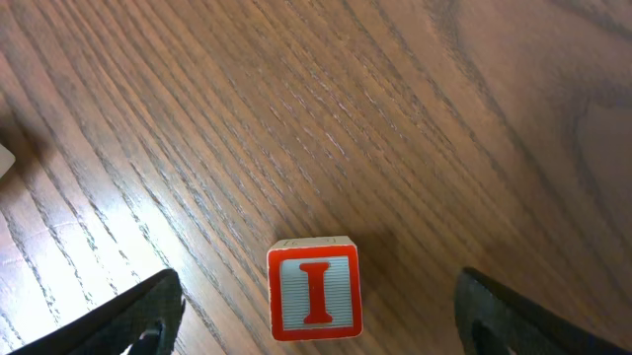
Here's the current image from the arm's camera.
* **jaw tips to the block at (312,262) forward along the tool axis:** 0.009m.
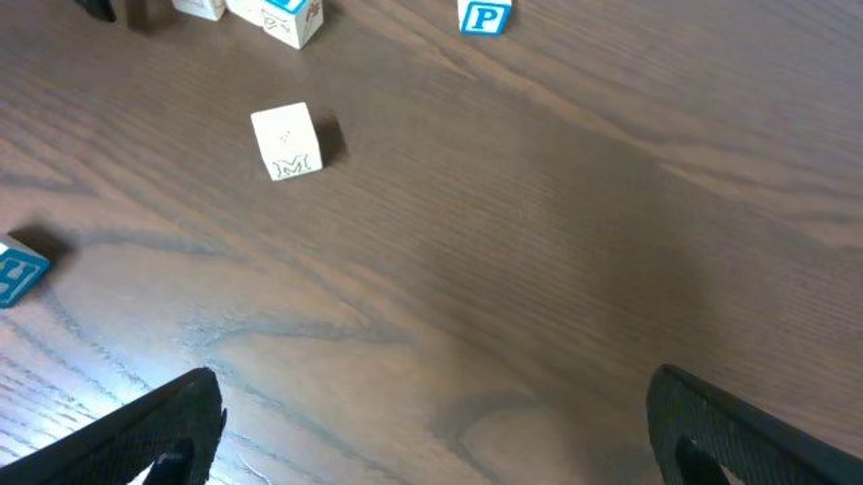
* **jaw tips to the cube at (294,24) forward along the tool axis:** 0.226m.
